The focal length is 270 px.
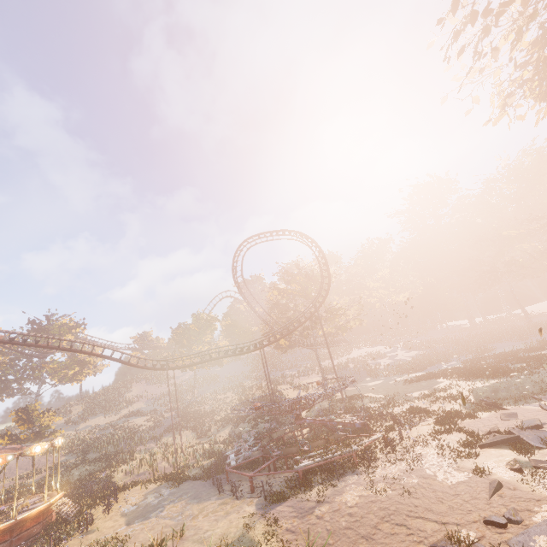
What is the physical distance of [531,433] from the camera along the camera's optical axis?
1411 centimetres

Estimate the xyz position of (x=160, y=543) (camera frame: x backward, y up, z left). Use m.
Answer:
(-11.59, -11.43, 4.80)

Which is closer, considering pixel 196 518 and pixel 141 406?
pixel 196 518

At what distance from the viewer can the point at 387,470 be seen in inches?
536

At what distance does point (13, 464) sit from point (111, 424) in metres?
12.4

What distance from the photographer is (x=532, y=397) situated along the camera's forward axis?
19.7 meters

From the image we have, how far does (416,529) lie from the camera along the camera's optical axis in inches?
374

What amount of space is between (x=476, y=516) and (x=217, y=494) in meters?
13.6

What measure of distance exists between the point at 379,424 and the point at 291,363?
140 feet

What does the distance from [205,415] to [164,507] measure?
83.6 ft

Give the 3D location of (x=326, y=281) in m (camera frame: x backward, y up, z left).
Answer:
(-44.97, -1.34, -8.78)

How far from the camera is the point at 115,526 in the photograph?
15508 mm

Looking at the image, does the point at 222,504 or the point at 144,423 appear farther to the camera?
the point at 144,423

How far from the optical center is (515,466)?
1152cm

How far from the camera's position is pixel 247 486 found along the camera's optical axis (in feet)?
54.6

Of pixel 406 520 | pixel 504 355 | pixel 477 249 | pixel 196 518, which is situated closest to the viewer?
pixel 406 520

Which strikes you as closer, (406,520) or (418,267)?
(406,520)

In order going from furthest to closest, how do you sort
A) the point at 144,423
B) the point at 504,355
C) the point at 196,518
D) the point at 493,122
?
the point at 144,423 > the point at 504,355 > the point at 493,122 > the point at 196,518

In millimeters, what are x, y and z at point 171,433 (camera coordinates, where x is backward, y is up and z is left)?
(-35938, -21057, 13420)

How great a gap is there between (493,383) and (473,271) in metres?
45.7

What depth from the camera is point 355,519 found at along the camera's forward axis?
1058 centimetres

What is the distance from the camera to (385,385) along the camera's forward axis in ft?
116

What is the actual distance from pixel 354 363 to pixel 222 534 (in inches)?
1857
